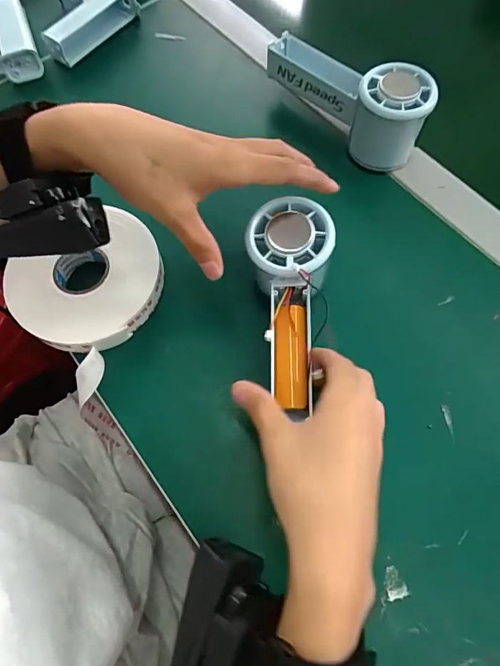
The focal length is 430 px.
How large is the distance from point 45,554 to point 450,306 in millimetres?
324

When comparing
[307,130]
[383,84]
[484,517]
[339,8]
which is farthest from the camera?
[339,8]

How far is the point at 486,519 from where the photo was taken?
0.265 meters

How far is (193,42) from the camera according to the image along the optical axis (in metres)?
0.453

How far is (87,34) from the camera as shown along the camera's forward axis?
43.0cm

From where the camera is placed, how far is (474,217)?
0.355 meters

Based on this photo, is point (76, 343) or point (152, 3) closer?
point (76, 343)

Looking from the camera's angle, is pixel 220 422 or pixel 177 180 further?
pixel 220 422

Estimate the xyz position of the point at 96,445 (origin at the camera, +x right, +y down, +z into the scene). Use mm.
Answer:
(-163, 119, 442)

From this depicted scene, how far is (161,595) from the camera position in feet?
1.298

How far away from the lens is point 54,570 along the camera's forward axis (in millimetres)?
254

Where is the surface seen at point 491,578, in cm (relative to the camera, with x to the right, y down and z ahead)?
(14.3, 14.7, 25.2)

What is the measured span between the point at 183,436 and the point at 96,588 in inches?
4.56

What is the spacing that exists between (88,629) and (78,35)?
1.684ft

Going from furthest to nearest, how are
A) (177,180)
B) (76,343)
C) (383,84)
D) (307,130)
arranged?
(307,130) → (383,84) → (76,343) → (177,180)

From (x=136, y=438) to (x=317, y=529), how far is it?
0.151 meters

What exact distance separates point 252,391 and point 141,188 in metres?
0.130

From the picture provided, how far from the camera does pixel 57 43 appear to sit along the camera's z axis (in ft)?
1.396

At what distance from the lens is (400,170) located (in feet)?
1.220

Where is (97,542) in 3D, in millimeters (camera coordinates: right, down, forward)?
(-119, 163, 325)

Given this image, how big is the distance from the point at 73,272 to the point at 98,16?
0.281 m

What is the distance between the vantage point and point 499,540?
0.260 metres
